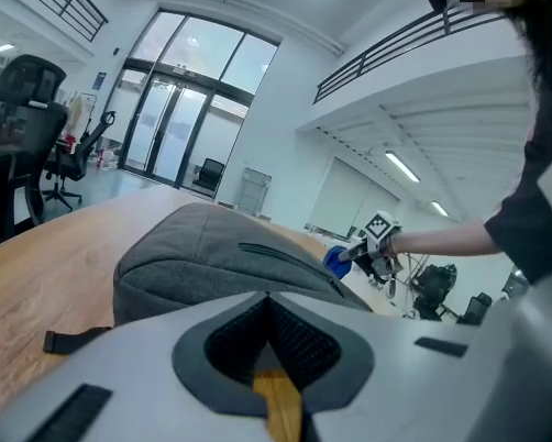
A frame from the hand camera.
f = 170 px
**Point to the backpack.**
(218, 256)

